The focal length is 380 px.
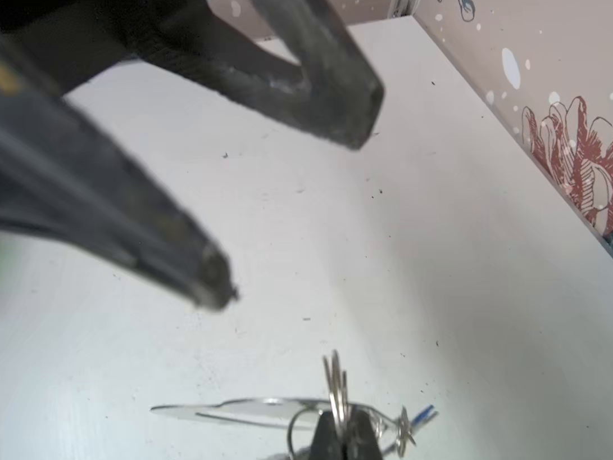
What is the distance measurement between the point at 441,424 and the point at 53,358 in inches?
14.95

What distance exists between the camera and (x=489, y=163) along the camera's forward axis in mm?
546

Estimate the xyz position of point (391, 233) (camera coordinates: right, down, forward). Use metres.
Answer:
(0.111, 0.004, 0.477)

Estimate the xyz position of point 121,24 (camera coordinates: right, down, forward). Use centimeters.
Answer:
(-4.7, -5.0, 10.1)

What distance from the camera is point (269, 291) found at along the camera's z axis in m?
0.43

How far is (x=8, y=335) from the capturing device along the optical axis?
39.7cm

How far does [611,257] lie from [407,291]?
0.993 ft

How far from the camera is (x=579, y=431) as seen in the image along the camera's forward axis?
381mm

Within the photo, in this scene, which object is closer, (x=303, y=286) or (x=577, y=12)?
(x=303, y=286)

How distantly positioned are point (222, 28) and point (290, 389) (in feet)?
1.15

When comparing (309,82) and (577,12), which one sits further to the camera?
(577,12)

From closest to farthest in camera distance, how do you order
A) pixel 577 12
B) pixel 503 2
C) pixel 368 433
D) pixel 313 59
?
1. pixel 313 59
2. pixel 368 433
3. pixel 577 12
4. pixel 503 2

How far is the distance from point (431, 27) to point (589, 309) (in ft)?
1.81

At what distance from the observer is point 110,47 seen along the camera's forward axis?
10.4cm

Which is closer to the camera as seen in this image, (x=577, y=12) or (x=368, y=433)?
(x=368, y=433)

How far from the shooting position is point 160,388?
0.38 m

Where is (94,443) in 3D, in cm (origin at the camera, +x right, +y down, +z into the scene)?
(-18.2, 17.3, 35.9)

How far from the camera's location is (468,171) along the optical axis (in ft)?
1.75

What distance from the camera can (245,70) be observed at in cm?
8.0

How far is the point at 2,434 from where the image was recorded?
0.36m

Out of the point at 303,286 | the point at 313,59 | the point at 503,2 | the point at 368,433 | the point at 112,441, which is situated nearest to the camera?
the point at 313,59

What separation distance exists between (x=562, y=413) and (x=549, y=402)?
0.02 meters

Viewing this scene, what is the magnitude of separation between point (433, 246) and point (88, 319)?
389 mm
